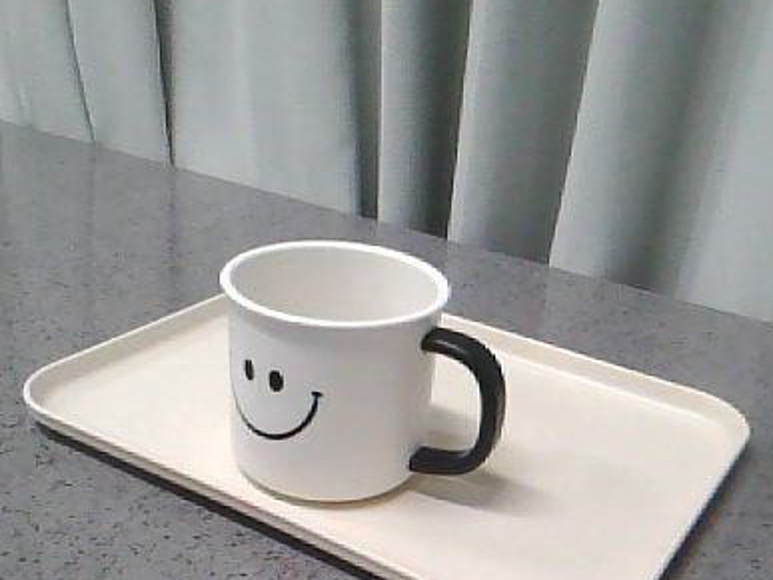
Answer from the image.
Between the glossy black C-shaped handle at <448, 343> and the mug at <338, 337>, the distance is 0.047 m.
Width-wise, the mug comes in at 0.107 m.
